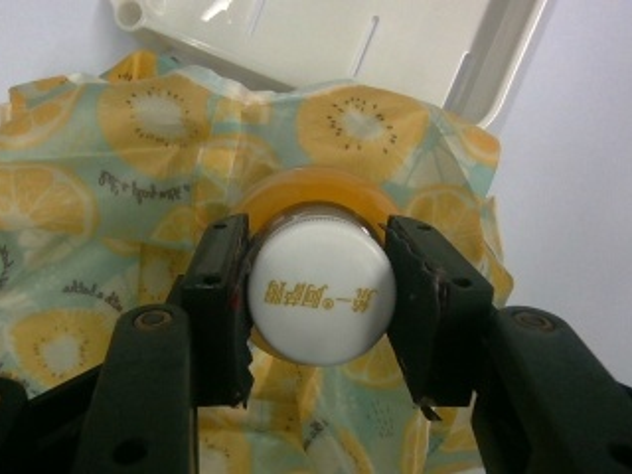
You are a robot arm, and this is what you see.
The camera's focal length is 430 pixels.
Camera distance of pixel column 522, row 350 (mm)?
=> 66 mm
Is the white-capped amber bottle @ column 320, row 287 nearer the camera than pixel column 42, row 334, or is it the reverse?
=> the white-capped amber bottle @ column 320, row 287
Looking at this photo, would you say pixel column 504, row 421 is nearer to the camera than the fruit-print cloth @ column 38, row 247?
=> yep
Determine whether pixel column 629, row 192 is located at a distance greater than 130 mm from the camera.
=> yep
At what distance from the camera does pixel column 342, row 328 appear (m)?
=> 0.092 m
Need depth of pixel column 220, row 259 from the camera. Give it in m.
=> 0.085 m
